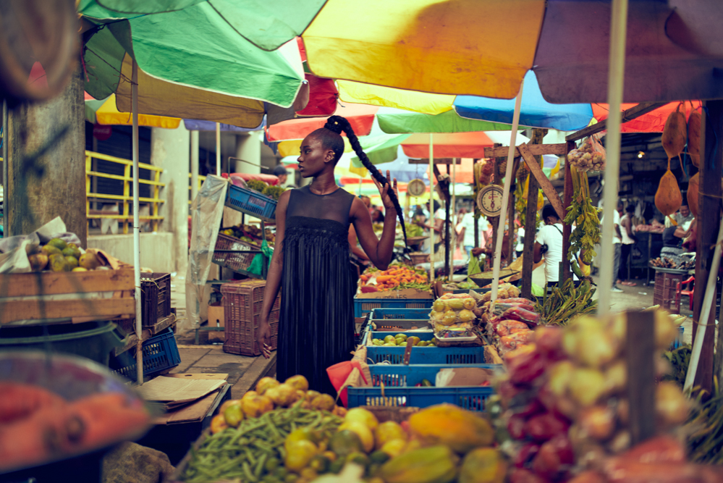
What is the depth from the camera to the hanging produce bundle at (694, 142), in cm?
293.0
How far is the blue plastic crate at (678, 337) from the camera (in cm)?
334.7
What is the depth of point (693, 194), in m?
2.871
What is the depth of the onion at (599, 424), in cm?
112.8
